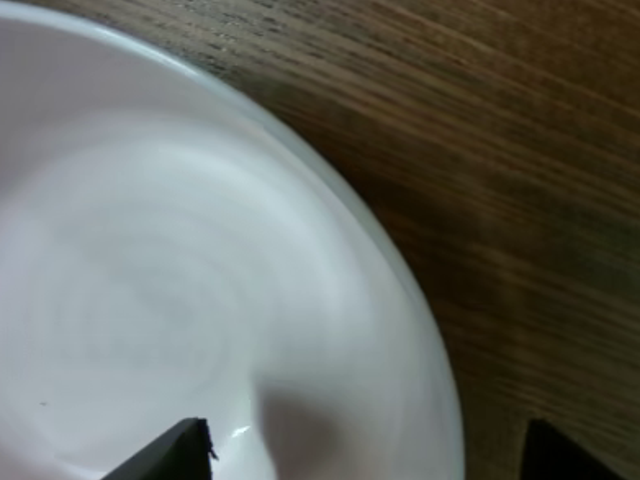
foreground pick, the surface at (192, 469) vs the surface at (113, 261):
surface at (192, 469)
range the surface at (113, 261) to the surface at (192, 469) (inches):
2
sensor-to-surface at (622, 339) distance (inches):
4
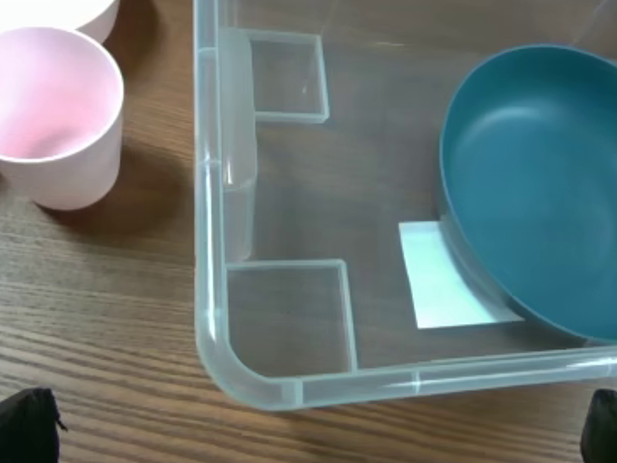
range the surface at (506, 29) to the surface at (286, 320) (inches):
11
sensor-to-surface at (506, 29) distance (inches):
16
